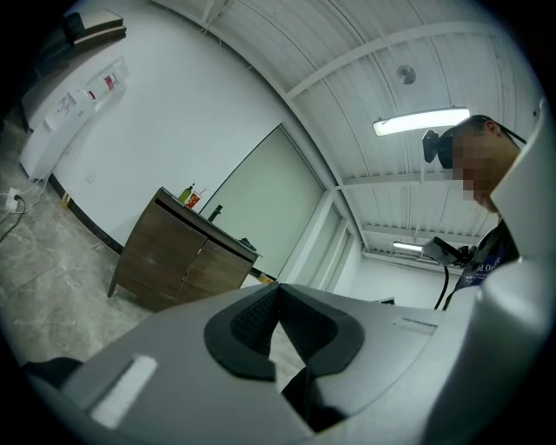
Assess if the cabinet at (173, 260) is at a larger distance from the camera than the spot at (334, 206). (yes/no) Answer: no
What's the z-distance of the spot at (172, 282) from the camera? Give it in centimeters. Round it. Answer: 65 cm
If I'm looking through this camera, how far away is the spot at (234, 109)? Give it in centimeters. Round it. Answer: 140 cm
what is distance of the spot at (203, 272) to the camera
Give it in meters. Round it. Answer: 0.78 m
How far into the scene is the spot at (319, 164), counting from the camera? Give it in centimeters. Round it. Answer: 256 cm
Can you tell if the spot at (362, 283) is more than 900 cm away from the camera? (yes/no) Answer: no
